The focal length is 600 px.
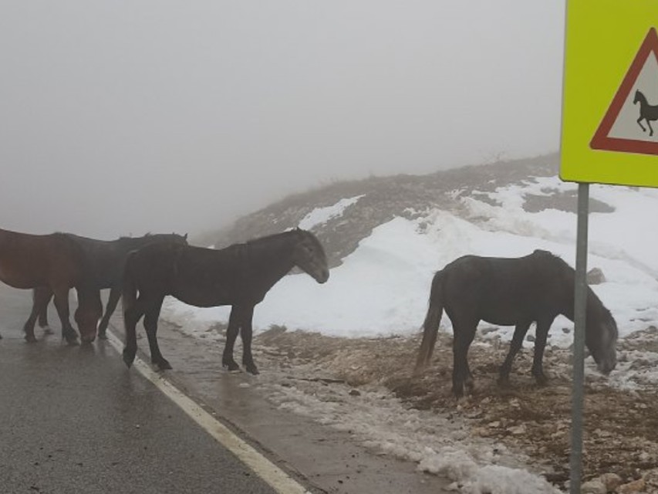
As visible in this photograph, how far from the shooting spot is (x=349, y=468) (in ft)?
13.6

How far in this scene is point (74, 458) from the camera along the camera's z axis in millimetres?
4180

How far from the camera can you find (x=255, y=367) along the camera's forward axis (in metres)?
8.21

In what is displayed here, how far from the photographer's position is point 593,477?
388 centimetres

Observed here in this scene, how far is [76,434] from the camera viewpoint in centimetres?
476

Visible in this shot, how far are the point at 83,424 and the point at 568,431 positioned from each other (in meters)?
4.07

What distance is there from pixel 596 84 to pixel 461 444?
306 cm

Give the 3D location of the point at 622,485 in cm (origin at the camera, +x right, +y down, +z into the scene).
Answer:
(180, 146, 368)

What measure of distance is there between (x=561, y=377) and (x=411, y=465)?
3.57 meters

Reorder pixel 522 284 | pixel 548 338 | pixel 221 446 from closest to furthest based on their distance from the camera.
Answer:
pixel 221 446, pixel 522 284, pixel 548 338

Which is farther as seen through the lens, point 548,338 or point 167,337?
point 167,337

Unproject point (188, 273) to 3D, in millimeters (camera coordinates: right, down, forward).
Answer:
(-2021, 384, 8665)

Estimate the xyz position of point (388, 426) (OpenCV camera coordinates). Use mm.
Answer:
(532, 1607, 5384)

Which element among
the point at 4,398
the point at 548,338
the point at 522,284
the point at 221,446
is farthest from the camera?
the point at 548,338

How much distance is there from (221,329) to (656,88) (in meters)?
10.4

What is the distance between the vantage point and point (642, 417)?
212 inches

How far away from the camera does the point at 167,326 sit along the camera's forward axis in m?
12.9

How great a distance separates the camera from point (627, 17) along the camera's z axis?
2824 millimetres

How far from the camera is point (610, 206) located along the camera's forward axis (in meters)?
19.5

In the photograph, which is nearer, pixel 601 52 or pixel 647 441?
pixel 601 52

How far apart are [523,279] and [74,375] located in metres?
5.47

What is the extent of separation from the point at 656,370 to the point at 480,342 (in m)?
2.68

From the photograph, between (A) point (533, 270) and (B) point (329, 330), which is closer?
(A) point (533, 270)
